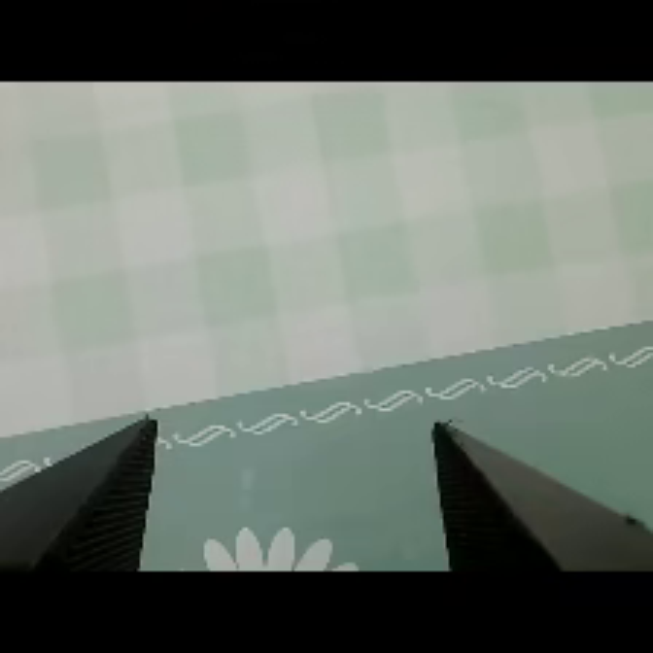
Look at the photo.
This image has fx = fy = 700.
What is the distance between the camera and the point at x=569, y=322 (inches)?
About 15.3 in
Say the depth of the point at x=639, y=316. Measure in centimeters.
About 39.1 cm
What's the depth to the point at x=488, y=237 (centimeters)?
About 38.8 cm
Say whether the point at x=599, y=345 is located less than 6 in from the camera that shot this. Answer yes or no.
No
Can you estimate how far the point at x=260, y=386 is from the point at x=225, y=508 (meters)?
About 0.068 m
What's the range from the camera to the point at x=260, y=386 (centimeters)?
About 38.0 cm
